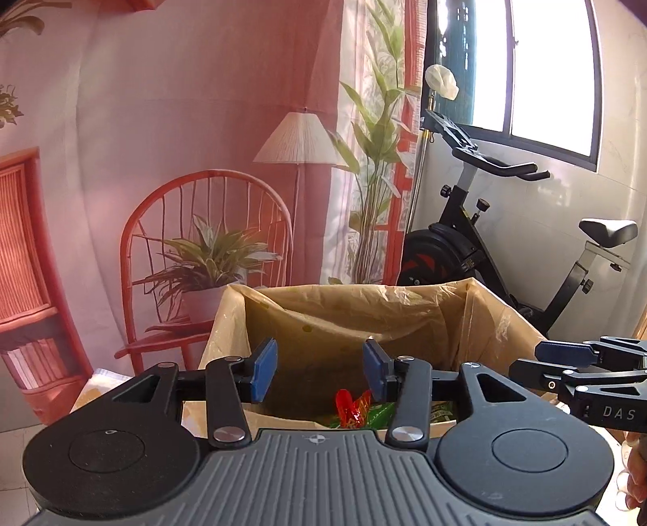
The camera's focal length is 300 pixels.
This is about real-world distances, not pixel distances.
Euclidean the spot at pixel column 133, row 303–the spot at pixel column 412, row 129	94.0 centimeters.
estimated 3D distance, the spot at pixel column 196, row 396 to the spot at pixel column 172, row 294	56.1 centimeters.
farther object (the spot at pixel column 412, row 129 | the spot at pixel column 472, row 413)	The spot at pixel column 412, row 129.
